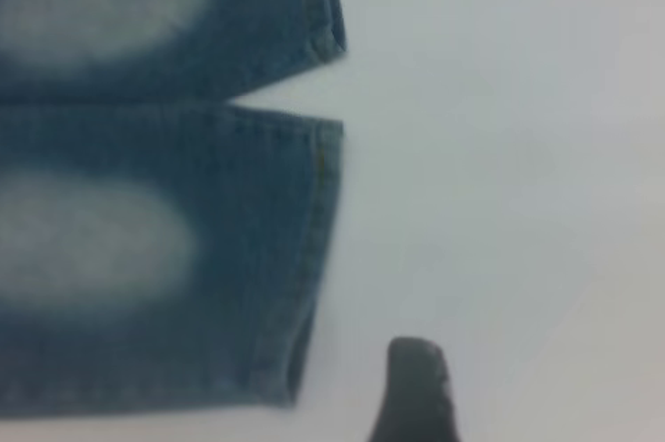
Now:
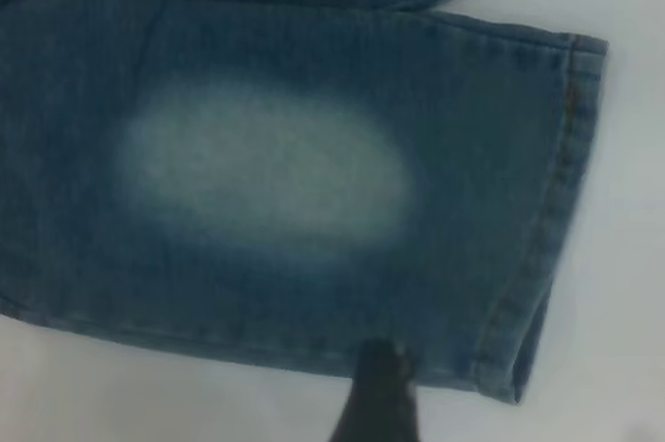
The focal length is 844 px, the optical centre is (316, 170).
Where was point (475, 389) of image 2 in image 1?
[255, 400]
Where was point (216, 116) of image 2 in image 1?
[16, 203]
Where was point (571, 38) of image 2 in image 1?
[316, 120]
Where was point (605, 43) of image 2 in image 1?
[341, 123]
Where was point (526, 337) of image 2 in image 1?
[295, 348]
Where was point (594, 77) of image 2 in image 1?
[335, 147]
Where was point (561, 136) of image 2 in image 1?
[314, 194]
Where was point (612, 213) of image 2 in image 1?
[357, 247]
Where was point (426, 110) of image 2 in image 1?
[206, 183]
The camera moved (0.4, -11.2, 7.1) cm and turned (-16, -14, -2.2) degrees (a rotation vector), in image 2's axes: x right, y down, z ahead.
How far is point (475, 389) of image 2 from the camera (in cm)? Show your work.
In image 1: (255, 400)
Lens distortion: small
With the camera's turn undone = (255, 400) rotated by (16, 14, 2.2) degrees = (458, 161)
Disparity in y = 161 − 389 = -228 px
Pixels from centre = 161 − 170 = -9 px
Depth = (focal length × move down − pixels from centre × move ahead) / disparity = (844 × (-11.2) − (-9) × 7.1) / (-228) = (-9452.8 − (-63.9)) / (-228) = -9388.9 / (-228) = 41.2 cm
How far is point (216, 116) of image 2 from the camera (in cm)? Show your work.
In image 1: (16, 203)
Lens distortion: small
With the camera's turn undone = (16, 203) rotated by (16, 14, 2.2) degrees = (233, -41)
Disparity in y = -41 − 116 = -157 px
Pixels from centre = -41 − 170 = -211 px
Depth = (focal length × move down − pixels from centre × move ahead) / disparity = (844 × (-11.2) − (-211) × 7.1) / (-157) = (-9452.8 − (-1498.1)) / (-157) = -7954.7 / (-157) = 50.7 cm
